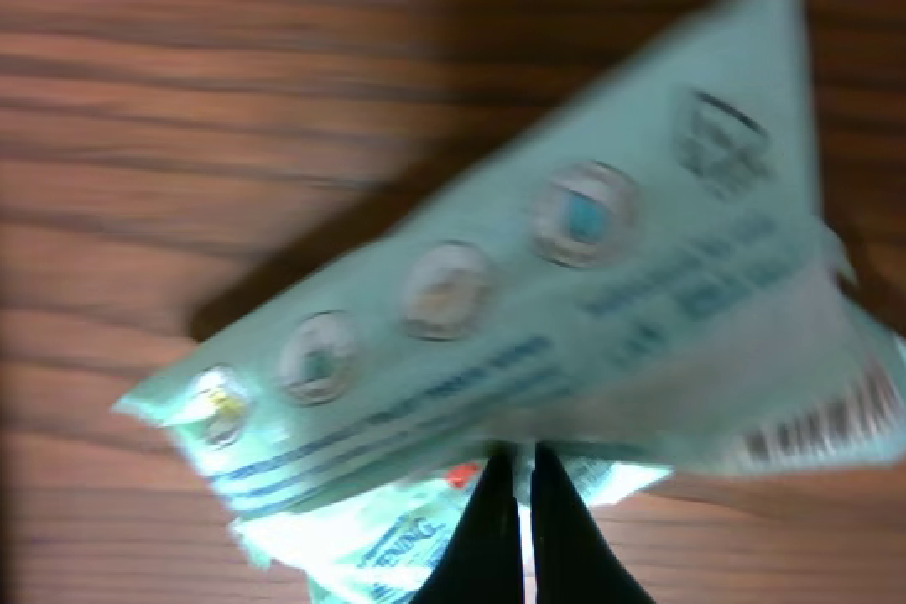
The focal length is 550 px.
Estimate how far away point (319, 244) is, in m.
0.100
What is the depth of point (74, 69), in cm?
9.0
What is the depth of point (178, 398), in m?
0.098
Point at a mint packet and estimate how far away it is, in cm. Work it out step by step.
Location: (549, 319)
Endpoints: (213, 486), (826, 225)
Size in the image = √((826 - 213)² + (486 - 225)²) = 666 px
Physical size ≈ 12.3 cm
Depth = focal length × physical size / size in the image = 550 × 12.3 / 666 = 10.2 cm
